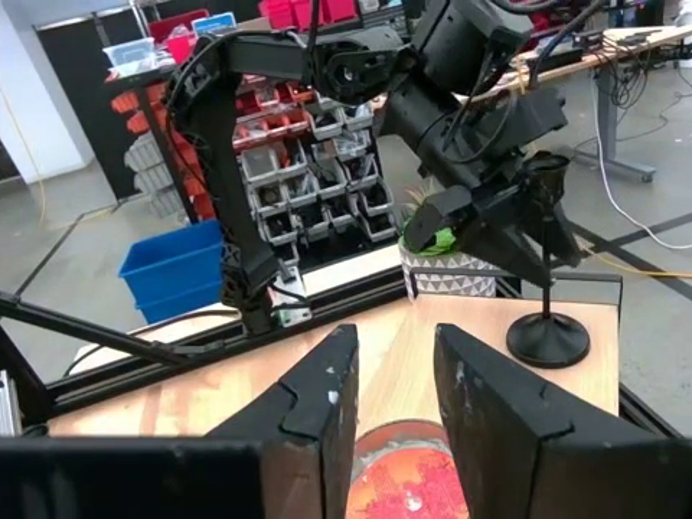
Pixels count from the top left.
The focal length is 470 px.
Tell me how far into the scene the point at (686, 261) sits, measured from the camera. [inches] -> 79.8 in.
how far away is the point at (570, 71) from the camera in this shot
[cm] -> 233.9 cm.
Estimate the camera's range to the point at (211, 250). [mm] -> 2292 mm.
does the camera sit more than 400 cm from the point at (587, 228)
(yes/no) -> No.
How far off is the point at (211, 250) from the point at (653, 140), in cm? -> 307.6 cm.
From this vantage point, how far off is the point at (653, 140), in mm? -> 3214 mm.
